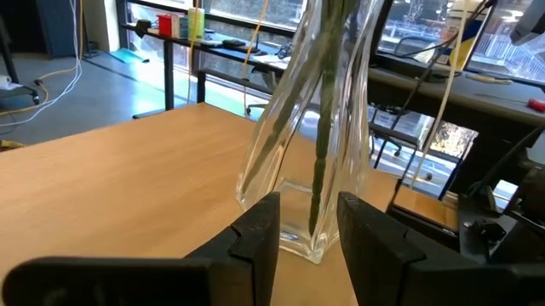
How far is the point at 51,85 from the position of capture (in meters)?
2.61

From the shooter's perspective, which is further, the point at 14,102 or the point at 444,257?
the point at 14,102

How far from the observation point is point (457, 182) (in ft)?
1.83

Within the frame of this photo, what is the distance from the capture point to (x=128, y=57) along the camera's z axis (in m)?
3.81

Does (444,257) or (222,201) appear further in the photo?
(222,201)

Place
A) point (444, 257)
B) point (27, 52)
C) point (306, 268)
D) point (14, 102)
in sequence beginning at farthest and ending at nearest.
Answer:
1. point (27, 52)
2. point (14, 102)
3. point (306, 268)
4. point (444, 257)

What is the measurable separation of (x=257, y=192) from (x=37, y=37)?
427.2 centimetres

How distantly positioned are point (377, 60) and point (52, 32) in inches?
150.53

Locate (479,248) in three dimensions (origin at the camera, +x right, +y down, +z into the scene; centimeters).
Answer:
(24.9, 11.3, 33.2)

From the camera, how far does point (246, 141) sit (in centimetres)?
21.6

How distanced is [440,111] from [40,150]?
2.078 feet

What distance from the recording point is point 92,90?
2650 millimetres

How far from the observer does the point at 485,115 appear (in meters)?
0.53

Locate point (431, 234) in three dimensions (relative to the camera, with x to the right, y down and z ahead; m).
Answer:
(0.205, 0.103, 0.359)

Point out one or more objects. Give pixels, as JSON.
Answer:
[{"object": "glass vase", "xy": [308, 161]}]

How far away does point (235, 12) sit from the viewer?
2.84 meters

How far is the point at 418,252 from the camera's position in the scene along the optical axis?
62mm

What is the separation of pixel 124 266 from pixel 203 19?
208.4 centimetres
